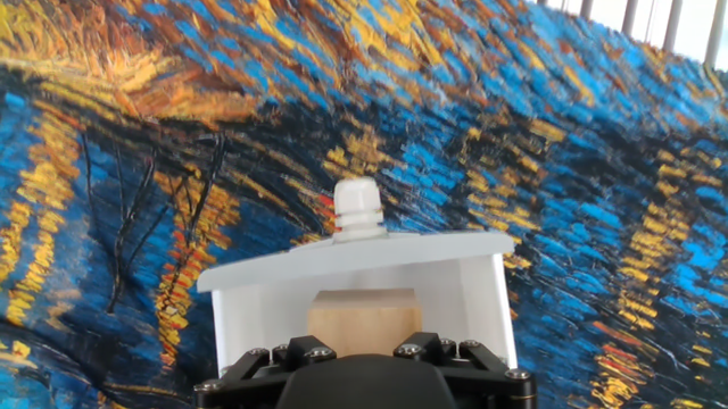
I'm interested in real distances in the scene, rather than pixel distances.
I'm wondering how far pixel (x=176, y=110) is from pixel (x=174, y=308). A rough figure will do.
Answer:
About 18 centimeters
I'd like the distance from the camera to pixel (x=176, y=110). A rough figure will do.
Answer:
About 47 centimeters
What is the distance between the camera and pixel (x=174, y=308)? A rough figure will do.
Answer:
About 46 centimeters
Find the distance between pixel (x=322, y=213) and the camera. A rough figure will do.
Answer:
About 47 centimeters
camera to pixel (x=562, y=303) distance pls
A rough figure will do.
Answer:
About 47 centimeters
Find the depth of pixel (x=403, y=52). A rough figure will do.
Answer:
About 47 centimeters
